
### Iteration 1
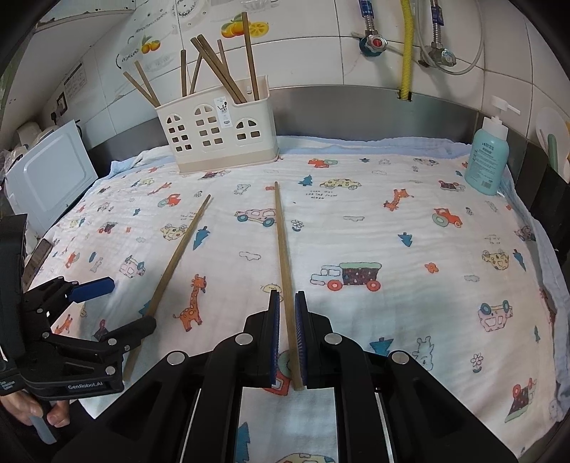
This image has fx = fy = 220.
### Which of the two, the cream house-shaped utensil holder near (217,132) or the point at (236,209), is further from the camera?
The cream house-shaped utensil holder near (217,132).

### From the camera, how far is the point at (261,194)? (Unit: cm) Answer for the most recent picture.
Approximately 27.4 centimetres.


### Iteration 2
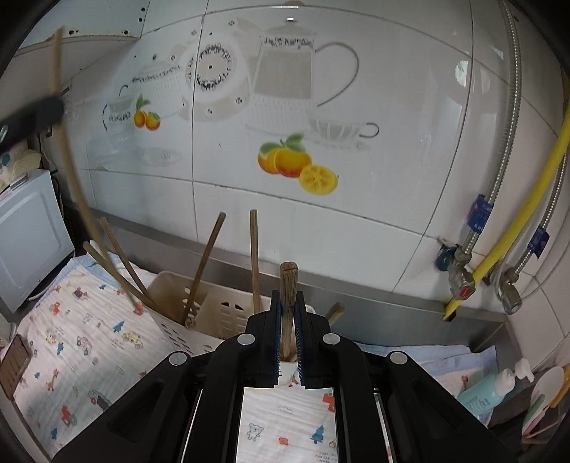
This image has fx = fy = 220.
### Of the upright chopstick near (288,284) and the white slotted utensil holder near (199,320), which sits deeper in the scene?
The white slotted utensil holder.

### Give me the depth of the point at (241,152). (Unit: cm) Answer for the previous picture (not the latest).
Approximately 33.1 centimetres.


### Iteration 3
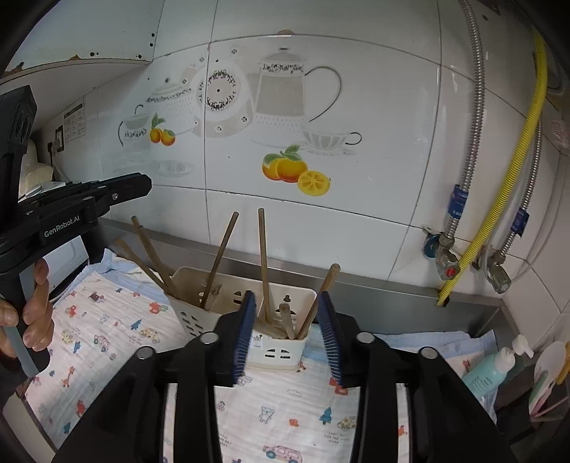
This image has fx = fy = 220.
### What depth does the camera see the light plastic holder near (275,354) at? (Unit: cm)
Approximately 28.0 centimetres.

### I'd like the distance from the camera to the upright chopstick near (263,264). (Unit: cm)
Approximately 27.1 centimetres.

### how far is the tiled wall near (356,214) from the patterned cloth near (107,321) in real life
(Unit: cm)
Approximately 51.9 centimetres.

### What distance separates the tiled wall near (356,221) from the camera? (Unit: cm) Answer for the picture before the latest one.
Approximately 26.7 centimetres.

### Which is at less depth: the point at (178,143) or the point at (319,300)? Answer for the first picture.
The point at (319,300).

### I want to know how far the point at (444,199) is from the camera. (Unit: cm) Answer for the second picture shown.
Approximately 21.7 centimetres.

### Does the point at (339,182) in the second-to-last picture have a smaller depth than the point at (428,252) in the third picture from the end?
No.

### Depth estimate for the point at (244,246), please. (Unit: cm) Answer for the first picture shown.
Approximately 21.1 centimetres.

